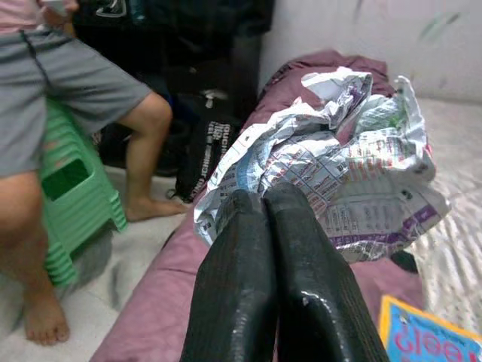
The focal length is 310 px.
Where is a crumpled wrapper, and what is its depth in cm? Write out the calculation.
Pixel: (338, 162)
Opposite edges: (227, 151), (434, 174)
Span in the image = √((434 − 227)² + (174 − 151)²) = 208 px
True span ≈ 8.6 cm
Depth = focal length × true span / span in the image = 310 × 8.6 / 208 = 12.8 cm
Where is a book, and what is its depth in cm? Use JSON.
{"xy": [422, 335], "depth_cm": 41.3}
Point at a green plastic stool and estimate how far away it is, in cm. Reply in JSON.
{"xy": [71, 196], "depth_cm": 90.0}
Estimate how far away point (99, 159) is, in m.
0.952
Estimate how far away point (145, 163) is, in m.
1.000
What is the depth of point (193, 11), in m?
1.012
